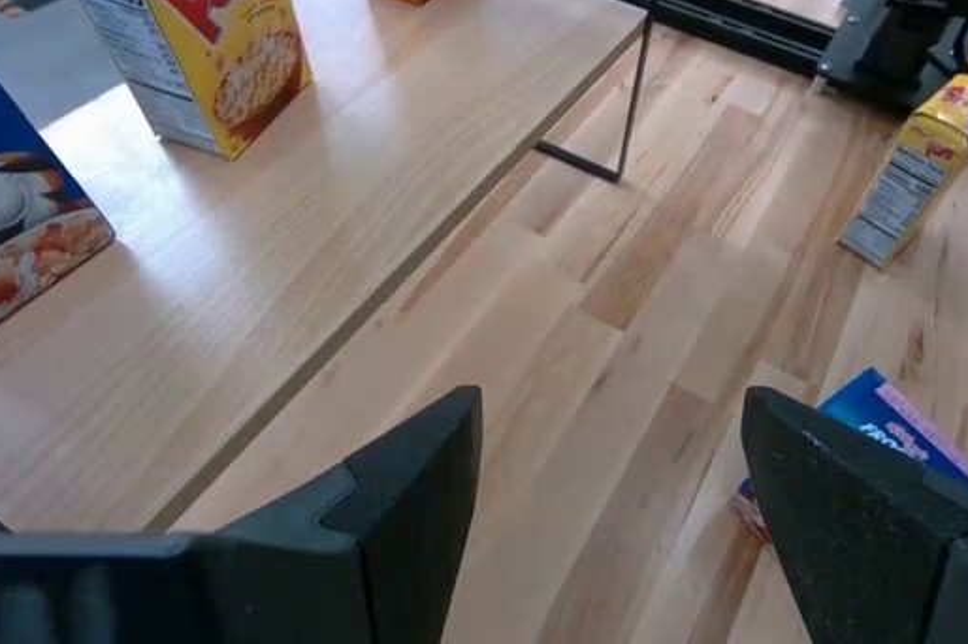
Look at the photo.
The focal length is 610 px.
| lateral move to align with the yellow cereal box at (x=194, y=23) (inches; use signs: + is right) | -6.3 |
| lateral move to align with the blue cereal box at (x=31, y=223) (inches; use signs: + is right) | -8.2 |
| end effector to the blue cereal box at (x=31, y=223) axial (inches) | 4.8 |
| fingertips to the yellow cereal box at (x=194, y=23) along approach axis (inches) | 6.7 |
